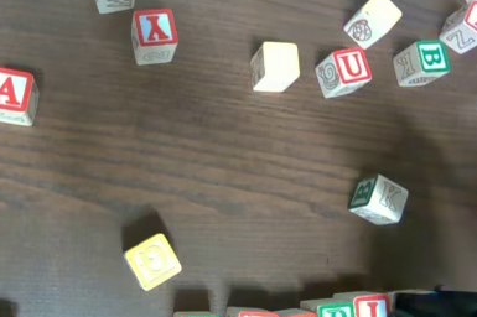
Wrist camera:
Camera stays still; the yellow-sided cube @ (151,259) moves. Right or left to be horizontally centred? right
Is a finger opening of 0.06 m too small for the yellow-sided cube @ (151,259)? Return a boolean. false
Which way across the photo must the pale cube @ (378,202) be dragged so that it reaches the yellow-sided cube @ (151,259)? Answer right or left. left
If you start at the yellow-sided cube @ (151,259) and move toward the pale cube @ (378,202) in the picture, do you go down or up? up
